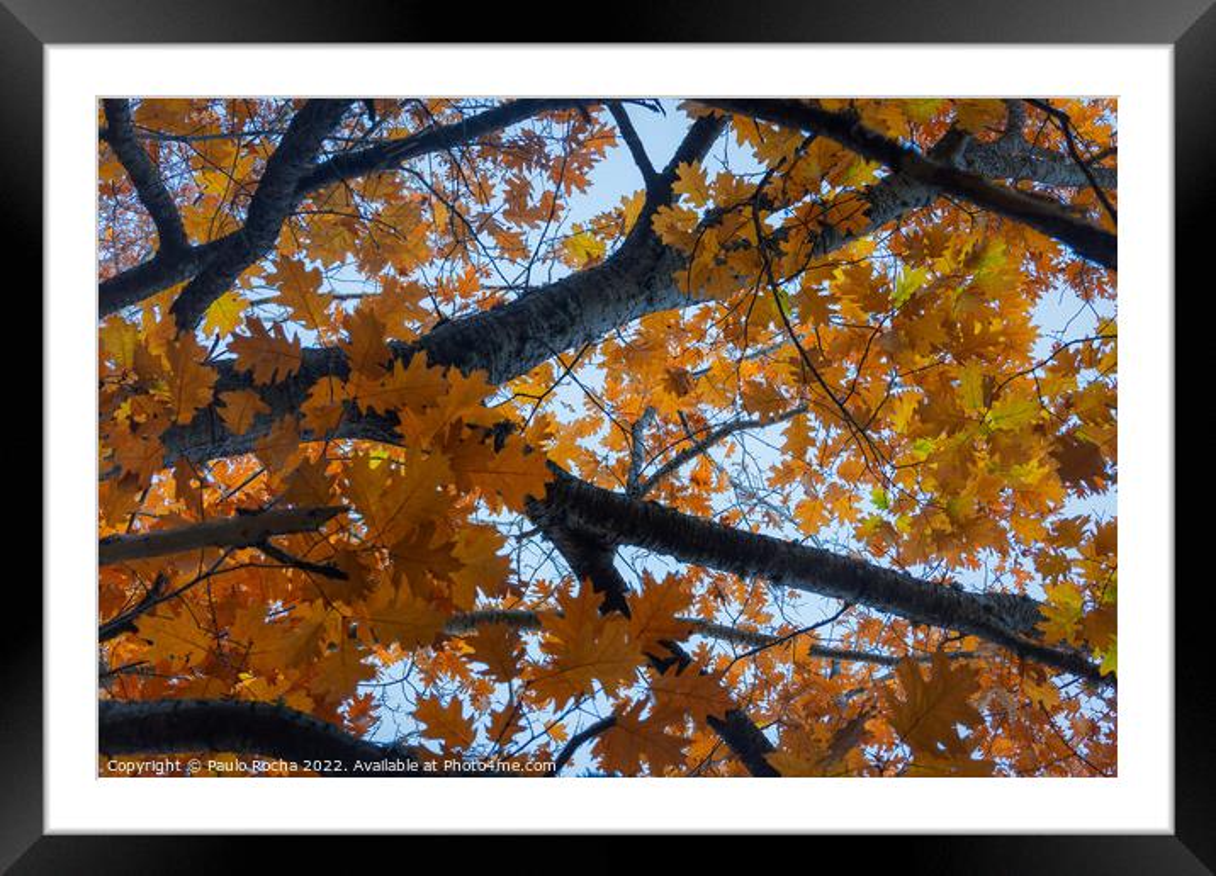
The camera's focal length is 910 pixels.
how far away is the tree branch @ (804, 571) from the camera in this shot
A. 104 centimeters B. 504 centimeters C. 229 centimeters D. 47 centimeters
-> C.
